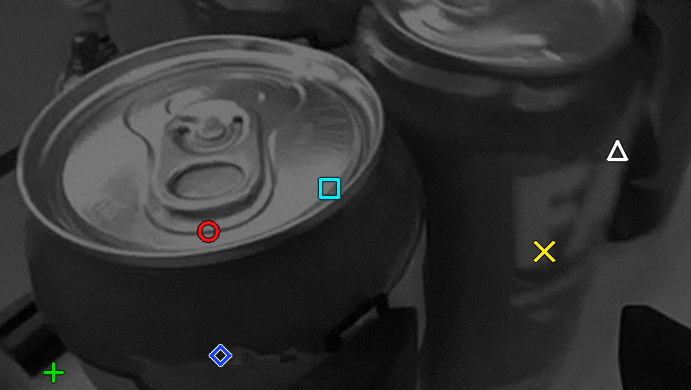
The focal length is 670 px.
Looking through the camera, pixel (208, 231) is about 9.6 cm away.
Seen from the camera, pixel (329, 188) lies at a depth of 9.8 cm.
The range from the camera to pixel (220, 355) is 10.2 cm.
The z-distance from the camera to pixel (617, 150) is 13.2 cm.
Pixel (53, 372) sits 26.9 cm from the camera.
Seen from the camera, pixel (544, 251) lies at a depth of 14.2 cm.
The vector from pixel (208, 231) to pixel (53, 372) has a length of 20.4 cm.
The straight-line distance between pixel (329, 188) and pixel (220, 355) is 3.0 cm.
